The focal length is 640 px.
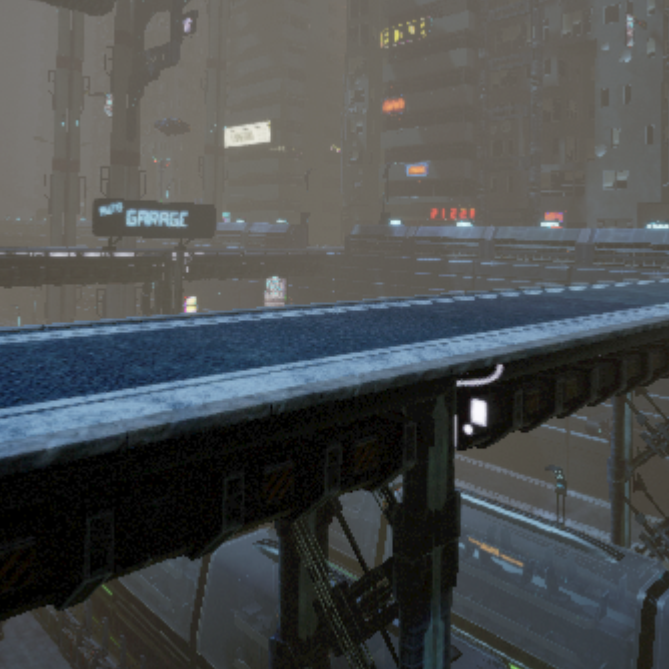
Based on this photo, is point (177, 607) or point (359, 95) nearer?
point (177, 607)

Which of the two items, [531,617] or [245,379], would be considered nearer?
[245,379]

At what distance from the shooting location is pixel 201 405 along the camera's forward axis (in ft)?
16.9

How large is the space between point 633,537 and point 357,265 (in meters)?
23.4

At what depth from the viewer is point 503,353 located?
784 centimetres

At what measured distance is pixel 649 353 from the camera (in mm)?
13854

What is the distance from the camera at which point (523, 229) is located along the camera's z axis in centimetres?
3792

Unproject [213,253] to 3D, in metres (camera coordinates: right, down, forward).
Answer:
(-7.90, -5.47, 41.10)

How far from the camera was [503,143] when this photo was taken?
50.8 meters

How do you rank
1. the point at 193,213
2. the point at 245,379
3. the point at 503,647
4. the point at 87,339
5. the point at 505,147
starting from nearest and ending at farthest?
the point at 245,379 → the point at 87,339 → the point at 503,647 → the point at 193,213 → the point at 505,147

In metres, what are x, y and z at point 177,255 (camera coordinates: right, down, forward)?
(-9.97, -5.19, 39.96)

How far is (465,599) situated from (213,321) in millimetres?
15083

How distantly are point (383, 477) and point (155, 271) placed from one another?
3250 centimetres

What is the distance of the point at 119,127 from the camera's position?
4522 cm

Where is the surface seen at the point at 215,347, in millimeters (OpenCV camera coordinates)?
(-1413, 97, 7667)

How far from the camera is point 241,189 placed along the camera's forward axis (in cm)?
7396

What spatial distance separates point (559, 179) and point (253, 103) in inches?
1564

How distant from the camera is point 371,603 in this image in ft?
37.4

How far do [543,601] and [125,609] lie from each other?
1271cm

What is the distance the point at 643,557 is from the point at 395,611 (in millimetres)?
13427

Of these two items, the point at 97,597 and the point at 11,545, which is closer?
the point at 11,545

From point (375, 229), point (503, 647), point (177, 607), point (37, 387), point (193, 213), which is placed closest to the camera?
point (37, 387)

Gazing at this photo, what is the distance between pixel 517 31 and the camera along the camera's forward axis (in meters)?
48.6
